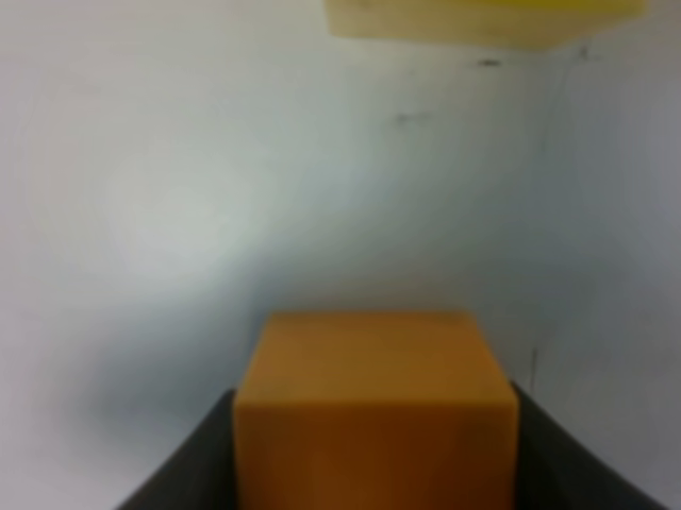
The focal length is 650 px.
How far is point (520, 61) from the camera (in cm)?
12.3
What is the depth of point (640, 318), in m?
0.134
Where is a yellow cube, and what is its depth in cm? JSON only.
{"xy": [479, 19], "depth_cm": 12.0}
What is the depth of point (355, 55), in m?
0.122
